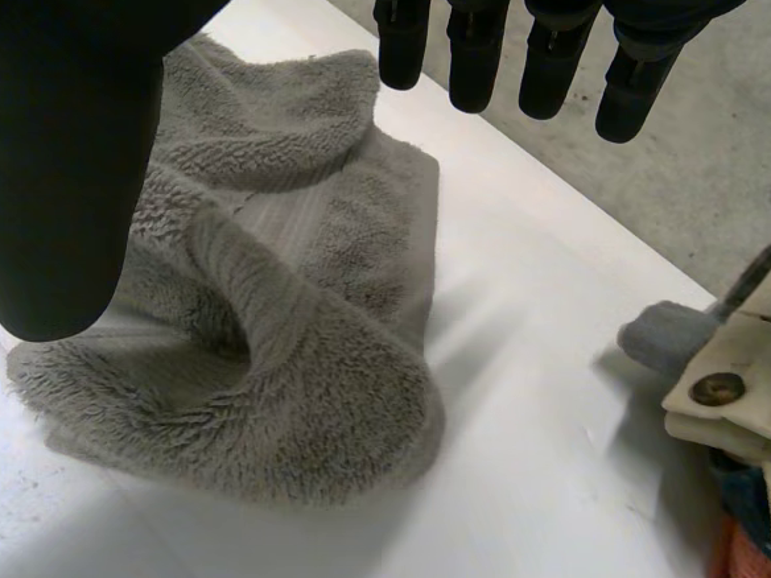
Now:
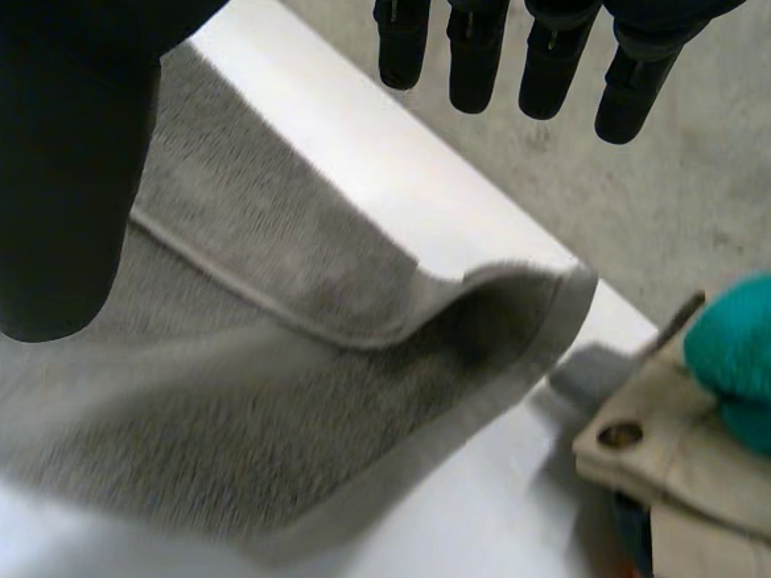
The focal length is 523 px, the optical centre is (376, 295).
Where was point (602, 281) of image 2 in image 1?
[650, 247]
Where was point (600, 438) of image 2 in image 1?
[694, 394]
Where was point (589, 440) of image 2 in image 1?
[681, 396]
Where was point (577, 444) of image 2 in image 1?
[667, 401]
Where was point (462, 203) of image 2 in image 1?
[502, 171]
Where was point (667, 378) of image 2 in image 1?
[761, 329]
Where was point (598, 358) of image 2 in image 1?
[671, 316]
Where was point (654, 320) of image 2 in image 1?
[705, 284]
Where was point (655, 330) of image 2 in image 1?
[711, 293]
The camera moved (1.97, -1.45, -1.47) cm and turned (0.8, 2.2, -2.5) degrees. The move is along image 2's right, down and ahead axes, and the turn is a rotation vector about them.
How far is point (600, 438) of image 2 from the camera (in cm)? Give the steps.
In image 1: (694, 394)
Lens distortion: small
With the camera's turn undone = (694, 394) rotated by (-0.8, -2.2, 2.5) degrees = (663, 412)
Disparity in x = 663 - 600 = 63 px
Pixels from centre = 663 - 376 = 287 px
Depth = (focal length · move right - pixels from centre · move ahead) / disparity = (523 · 1.97 - 287 · (-1.47)) / 63 = (1030.31 - (-421.89)) / 63 = 1452.2 / 63 = 23.1 cm
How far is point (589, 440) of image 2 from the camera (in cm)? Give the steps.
In image 1: (681, 396)
Lens distortion: small
With the camera's turn undone = (681, 396) rotated by (-0.8, -2.2, 2.5) degrees = (651, 414)
Disparity in x = 651 - 589 = 62 px
Pixels from centre = 651 - 376 = 275 px
Depth = (focal length · move right - pixels from centre · move ahead) / disparity = (523 · 1.97 - 275 · (-1.47)) / 62 = (1030.31 - (-404.25)) / 62 = 1434.56 / 62 = 23.1 cm
